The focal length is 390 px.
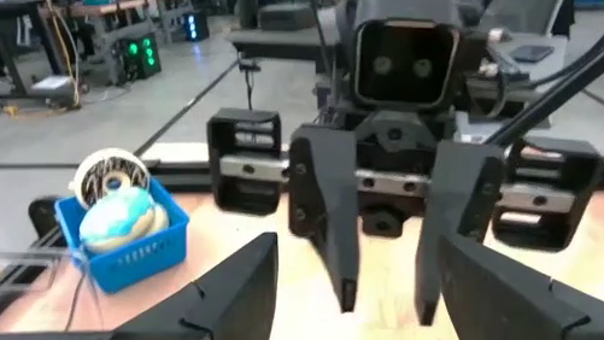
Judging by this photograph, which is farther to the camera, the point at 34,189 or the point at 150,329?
the point at 34,189

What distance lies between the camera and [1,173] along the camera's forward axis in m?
2.59

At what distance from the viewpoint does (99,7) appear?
377.9 centimetres

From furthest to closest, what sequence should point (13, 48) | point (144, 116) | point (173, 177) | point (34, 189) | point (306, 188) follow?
point (13, 48) → point (144, 116) → point (34, 189) → point (173, 177) → point (306, 188)

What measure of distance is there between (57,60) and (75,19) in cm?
44.6

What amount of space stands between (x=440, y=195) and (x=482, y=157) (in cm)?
2.9

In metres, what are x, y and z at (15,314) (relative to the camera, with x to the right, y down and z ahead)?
(-0.283, 0.143, 0.393)

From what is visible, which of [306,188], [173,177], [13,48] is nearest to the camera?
[306,188]

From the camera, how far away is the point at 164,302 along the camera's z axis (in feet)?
0.22

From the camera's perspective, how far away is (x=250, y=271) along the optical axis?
79 mm

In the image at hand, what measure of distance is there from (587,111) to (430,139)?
11.293 ft

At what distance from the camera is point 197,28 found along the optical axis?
17.528 ft

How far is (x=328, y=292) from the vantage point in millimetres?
387

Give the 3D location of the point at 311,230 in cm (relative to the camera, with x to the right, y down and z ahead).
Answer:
(0.5, 2.9, 18.6)

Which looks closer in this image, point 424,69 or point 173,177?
point 424,69

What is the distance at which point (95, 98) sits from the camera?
12.923 feet

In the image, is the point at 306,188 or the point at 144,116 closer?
the point at 306,188

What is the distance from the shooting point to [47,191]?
7.670 ft

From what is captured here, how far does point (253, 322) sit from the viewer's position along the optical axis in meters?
0.08

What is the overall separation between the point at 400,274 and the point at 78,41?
4.62m

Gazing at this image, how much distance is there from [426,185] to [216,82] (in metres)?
4.17

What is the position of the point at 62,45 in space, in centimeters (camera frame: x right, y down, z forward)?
(-227.1, -118.2, 379.4)

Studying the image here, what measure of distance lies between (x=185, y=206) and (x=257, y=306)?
1.611 feet
